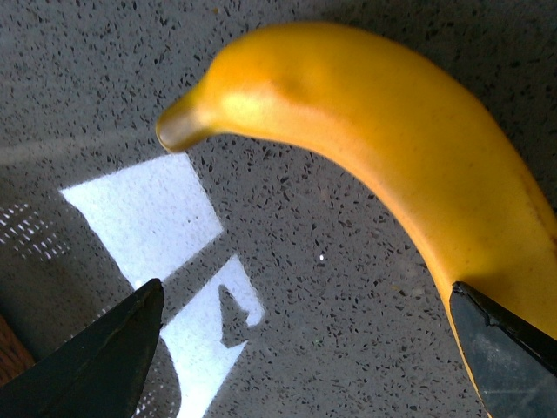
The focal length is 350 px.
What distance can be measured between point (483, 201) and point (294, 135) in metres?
0.05

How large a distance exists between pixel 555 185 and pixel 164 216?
0.16 m

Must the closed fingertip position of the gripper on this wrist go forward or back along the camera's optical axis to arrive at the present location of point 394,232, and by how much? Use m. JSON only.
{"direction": "forward", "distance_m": 0.039}

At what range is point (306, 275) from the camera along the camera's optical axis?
6.23 inches

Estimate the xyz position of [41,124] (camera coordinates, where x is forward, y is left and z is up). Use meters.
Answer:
(0.180, 0.124, 0.046)

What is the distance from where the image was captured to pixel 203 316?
18.8cm

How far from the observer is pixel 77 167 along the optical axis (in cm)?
18.1

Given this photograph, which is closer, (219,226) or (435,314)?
(435,314)

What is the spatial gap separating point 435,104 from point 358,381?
13.8 cm

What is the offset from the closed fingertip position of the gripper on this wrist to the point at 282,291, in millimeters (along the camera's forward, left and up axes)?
(65, 6, -15)

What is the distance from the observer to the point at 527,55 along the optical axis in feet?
0.35

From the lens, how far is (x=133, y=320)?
8.0 centimetres

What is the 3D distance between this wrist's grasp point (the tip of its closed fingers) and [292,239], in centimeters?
5.5

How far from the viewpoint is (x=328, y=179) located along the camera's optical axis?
14.0cm

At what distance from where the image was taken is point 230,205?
0.522 ft

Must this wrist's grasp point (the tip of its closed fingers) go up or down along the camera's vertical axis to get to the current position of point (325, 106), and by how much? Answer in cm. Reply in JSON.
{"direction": "up", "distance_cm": 5.1}

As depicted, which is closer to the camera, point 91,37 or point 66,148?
point 91,37

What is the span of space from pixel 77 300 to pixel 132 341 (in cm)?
17.1

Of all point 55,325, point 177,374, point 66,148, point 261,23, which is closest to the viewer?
point 261,23

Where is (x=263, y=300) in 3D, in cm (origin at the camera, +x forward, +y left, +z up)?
(17.1, 0.8, -4.3)

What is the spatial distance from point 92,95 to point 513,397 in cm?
19.2

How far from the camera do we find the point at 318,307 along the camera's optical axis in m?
0.16

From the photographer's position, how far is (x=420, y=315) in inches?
5.77

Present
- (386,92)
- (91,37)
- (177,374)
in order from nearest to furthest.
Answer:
1. (386,92)
2. (91,37)
3. (177,374)

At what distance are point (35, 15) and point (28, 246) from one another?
5.34 inches

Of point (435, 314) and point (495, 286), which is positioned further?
point (435, 314)

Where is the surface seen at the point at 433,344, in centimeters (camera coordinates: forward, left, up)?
(14.9, -6.7, -5.7)
